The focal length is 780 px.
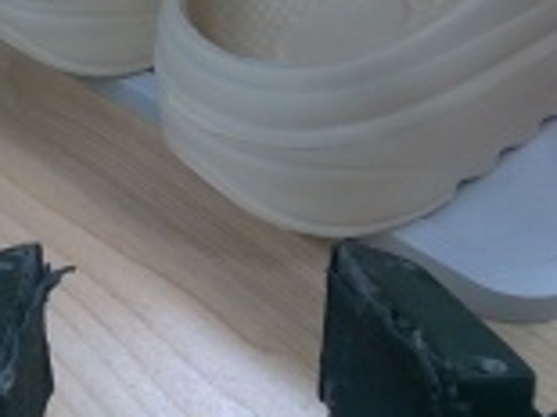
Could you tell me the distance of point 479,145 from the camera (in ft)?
0.683

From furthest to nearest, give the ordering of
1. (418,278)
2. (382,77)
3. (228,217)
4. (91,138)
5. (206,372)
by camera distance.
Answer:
(91,138), (228,217), (206,372), (382,77), (418,278)

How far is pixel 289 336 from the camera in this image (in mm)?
209

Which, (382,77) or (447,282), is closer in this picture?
(382,77)

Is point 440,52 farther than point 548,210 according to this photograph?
No

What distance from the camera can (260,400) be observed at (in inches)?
7.80

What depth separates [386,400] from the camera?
0.088m

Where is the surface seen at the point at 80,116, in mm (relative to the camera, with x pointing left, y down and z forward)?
(68, -32, 265)

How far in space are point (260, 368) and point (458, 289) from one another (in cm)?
5.3

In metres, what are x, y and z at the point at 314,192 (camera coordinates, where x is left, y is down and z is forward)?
(-0.008, -0.004, 0.194)

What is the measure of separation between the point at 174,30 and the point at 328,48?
4.5 cm

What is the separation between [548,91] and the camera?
0.215 m

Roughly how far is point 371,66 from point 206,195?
80 millimetres

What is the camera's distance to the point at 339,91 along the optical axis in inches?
7.01

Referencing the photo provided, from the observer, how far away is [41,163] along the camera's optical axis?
25.3 cm

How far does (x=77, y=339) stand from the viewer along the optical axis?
21.1 cm

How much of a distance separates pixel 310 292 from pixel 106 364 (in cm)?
5.9

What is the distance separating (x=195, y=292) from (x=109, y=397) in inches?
1.51

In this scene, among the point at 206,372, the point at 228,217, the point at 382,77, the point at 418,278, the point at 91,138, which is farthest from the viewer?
the point at 91,138

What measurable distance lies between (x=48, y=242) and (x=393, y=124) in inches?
4.33

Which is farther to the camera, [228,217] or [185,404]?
[228,217]

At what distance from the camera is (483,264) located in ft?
0.679

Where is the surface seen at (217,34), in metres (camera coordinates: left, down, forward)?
(0.016, -0.045, 0.206)
